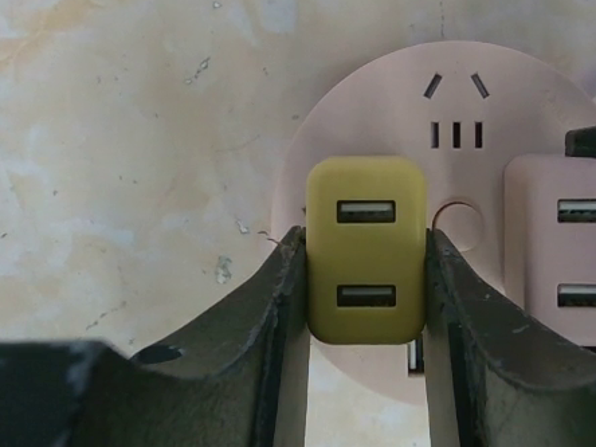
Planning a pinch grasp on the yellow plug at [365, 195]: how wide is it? Approx. 25 mm.
